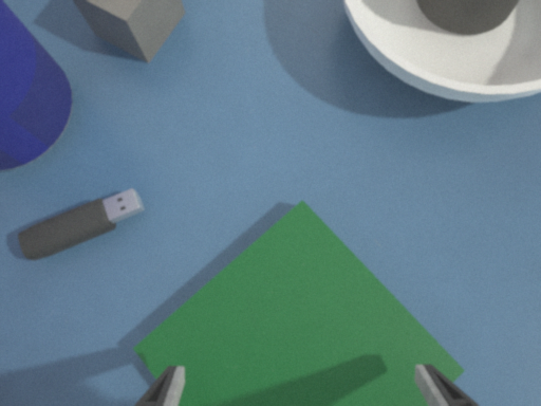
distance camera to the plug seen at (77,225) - 17 centimeters
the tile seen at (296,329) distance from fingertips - 2 centimeters
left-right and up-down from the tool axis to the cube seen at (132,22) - 6 centimeters to the left and 11 centimeters up
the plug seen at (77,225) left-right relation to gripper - left
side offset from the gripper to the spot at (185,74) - 4 centimeters to the left
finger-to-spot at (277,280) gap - 3 centimeters
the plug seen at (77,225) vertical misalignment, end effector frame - 4 centimeters up
